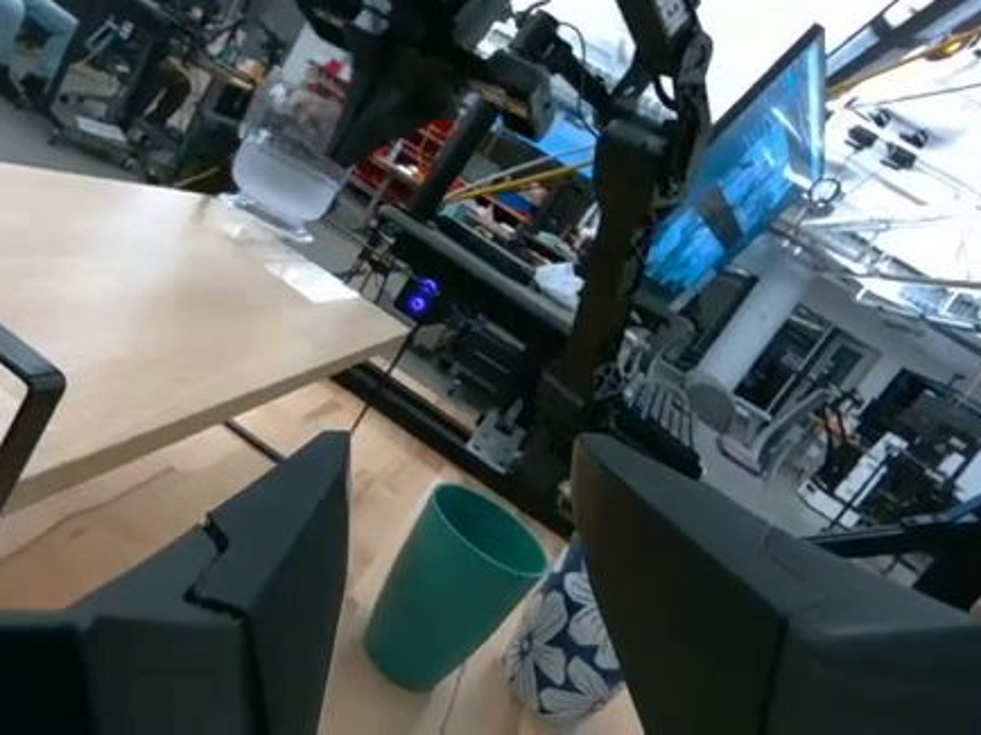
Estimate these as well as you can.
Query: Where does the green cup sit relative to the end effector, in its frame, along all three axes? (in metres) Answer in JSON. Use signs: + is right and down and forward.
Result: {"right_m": 0.028, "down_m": 0.201, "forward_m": 0.238}
